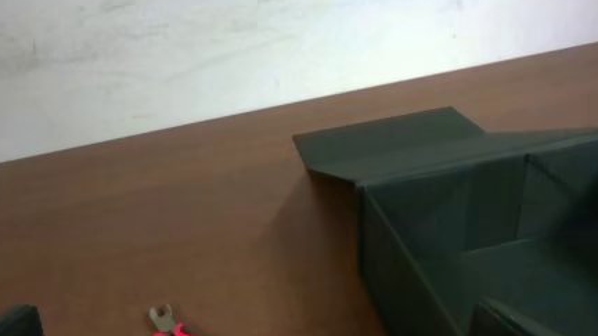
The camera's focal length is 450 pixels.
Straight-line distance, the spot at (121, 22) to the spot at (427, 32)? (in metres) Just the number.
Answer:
0.412
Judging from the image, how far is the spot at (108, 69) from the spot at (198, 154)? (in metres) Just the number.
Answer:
0.163
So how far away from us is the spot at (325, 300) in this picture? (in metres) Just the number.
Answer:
0.324
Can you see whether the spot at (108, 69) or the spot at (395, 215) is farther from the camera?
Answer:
spot at (108, 69)
